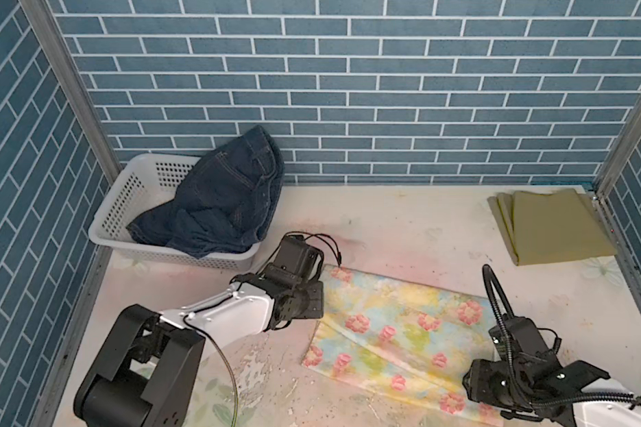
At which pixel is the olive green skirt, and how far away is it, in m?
(564, 225), 1.132 m
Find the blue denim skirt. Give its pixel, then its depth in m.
(230, 197), 1.165 m
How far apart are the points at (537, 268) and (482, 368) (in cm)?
38.1
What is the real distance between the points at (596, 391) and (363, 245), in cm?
60.9
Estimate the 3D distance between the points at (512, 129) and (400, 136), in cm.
25.5
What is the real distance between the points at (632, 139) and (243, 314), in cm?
98.6
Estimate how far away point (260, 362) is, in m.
0.94
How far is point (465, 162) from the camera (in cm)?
123.3
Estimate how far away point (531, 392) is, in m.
0.66
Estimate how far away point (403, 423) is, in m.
0.87
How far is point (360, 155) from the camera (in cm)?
121.4
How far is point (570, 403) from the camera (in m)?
0.61
